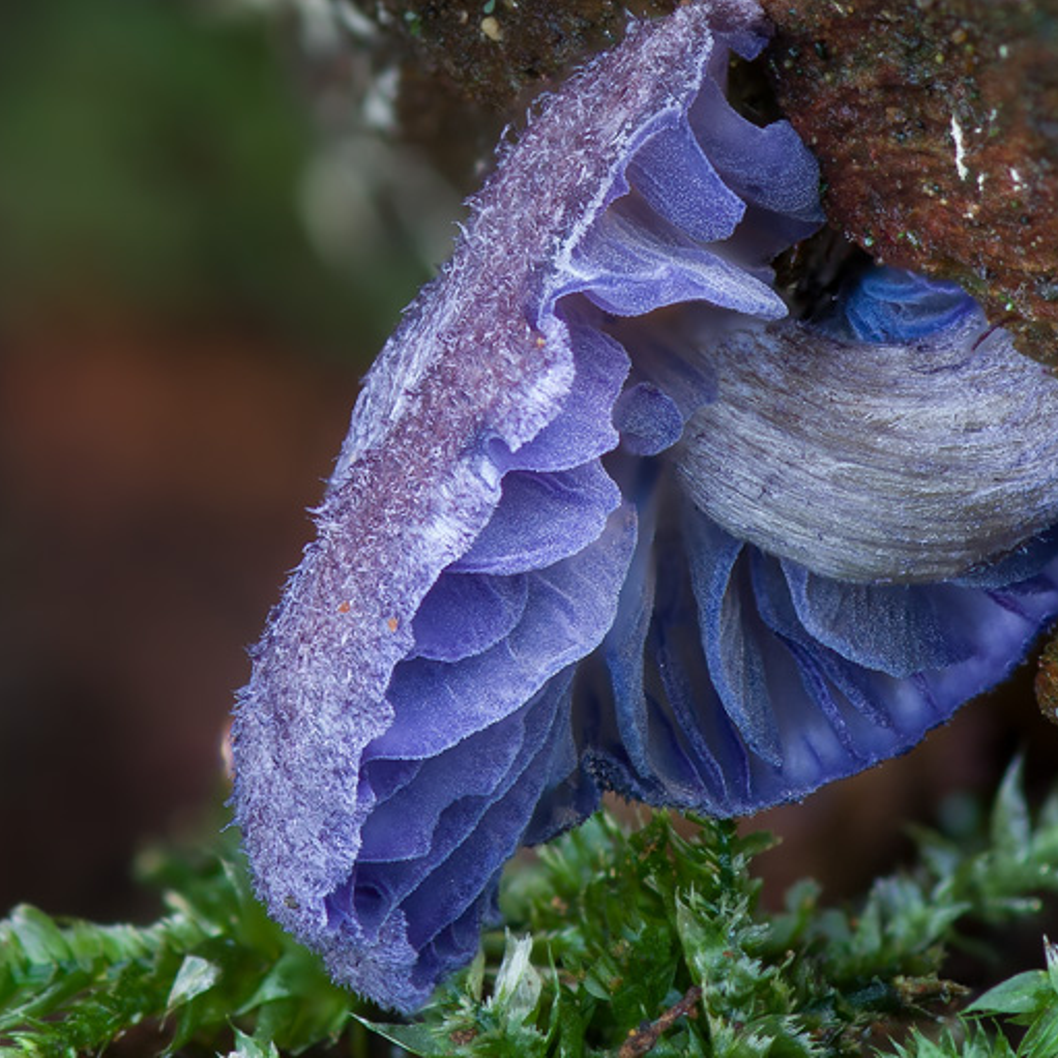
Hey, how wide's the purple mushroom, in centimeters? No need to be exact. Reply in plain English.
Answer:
The purple mushroom measures 2 cm across.
